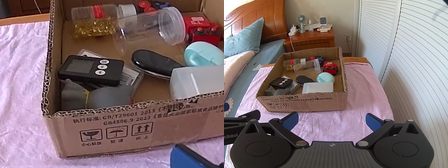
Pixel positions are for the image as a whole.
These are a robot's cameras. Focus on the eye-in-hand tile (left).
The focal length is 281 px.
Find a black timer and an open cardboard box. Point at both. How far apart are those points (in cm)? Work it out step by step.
Black timer: pixel (91, 70), depth ≈ 30.9 cm
Open cardboard box: pixel (157, 129), depth ≈ 25.9 cm
Difference in the image plane ≈ 8.4 cm
Depth difference = 30.9 - 25.9 = 5.0 cm
Distance = √(difference in the image plane² + depth difference²) = √(8.4² + 5.0²) = 9.8 cm
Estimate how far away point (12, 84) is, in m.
0.376
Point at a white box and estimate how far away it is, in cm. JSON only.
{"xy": [208, 81], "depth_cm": 27.4}
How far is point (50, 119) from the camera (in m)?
0.237
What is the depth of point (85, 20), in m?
0.383
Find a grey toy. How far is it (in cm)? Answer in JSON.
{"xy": [94, 95], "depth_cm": 27.7}
